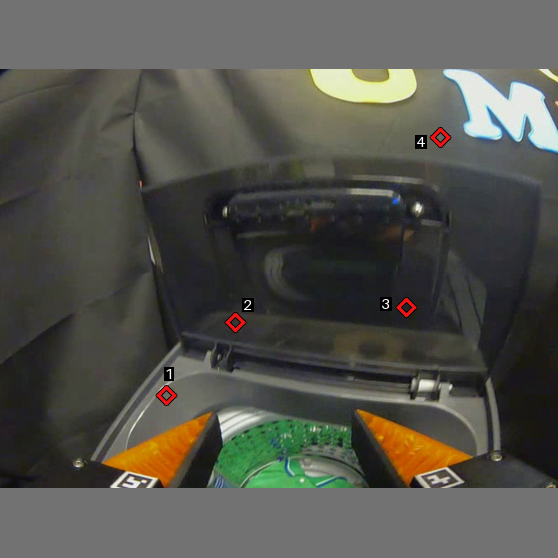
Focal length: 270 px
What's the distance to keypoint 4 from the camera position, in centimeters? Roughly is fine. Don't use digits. fifty-three centimetres
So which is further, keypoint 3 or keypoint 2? keypoint 2
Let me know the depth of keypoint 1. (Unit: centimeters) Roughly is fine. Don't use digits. twenty-eight centimetres
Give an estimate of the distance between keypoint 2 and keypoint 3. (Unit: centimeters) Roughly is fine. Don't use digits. nineteen centimetres
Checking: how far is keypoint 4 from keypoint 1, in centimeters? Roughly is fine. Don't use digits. eighty-four centimetres
